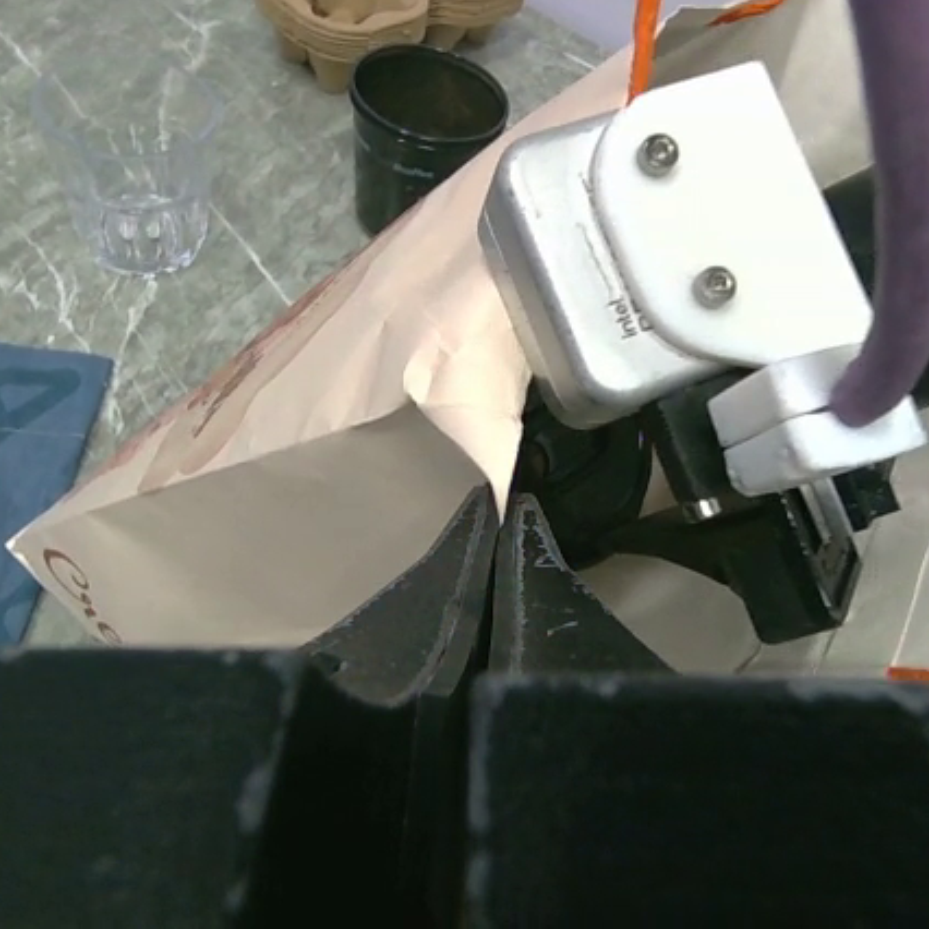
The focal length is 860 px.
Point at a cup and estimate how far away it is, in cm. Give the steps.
Location: (123, 123)
Edge pixels: (50, 154), (210, 174)
Size in pixels = sqrt((210 - 50)**2 + (174 - 154)**2) = 161 px
Physical size ~ 9.5 cm
Distance = focal length * physical size / size in pixels = 860 * 9.5 / 161 = 50.7 cm
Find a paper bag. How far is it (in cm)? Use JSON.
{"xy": [273, 502], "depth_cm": 17.0}
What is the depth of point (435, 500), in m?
0.15
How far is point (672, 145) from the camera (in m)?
0.12
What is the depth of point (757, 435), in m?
0.10
